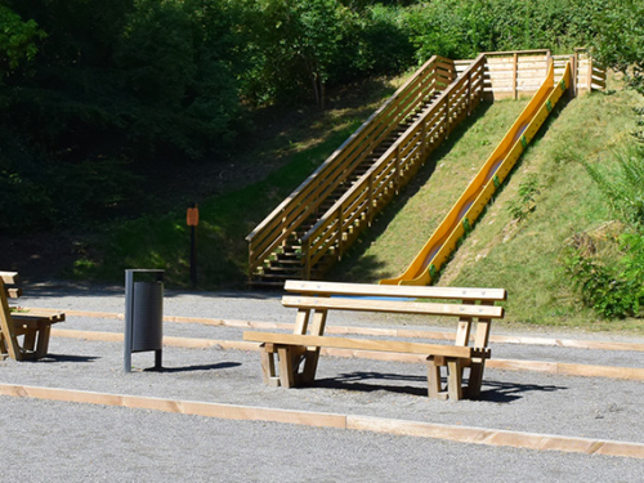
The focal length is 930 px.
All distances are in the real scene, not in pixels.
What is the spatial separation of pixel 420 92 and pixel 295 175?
4079 mm

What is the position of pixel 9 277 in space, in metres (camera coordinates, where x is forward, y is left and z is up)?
(9.08, 3.10, -0.36)

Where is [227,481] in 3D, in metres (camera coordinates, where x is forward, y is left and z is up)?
(5.02, 0.51, -1.30)

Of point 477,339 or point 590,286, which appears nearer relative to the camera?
point 477,339

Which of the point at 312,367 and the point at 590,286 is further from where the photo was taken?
the point at 590,286

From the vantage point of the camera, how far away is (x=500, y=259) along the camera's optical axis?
15757 millimetres

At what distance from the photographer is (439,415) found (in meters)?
6.91

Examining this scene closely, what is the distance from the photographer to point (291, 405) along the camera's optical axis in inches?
286

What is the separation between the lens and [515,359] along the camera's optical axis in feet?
30.9

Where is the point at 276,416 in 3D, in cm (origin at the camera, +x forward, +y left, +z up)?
(656, 32, -124)

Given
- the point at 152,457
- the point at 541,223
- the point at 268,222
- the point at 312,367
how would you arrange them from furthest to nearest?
the point at 268,222 > the point at 541,223 > the point at 312,367 > the point at 152,457

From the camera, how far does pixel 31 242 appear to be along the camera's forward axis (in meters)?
20.9

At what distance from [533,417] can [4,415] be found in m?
3.84

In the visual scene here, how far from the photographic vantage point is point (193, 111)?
81.6 feet

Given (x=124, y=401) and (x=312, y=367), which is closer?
(x=124, y=401)

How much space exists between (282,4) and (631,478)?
22557 mm

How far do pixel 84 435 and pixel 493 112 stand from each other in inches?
742

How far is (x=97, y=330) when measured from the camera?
1210 cm

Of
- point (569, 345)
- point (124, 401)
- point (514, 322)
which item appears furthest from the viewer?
point (514, 322)

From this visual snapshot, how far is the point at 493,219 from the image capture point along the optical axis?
17.7 metres

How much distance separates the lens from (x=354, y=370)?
9147 mm

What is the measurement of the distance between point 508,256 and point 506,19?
13792 millimetres

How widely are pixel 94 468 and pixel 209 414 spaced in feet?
5.09
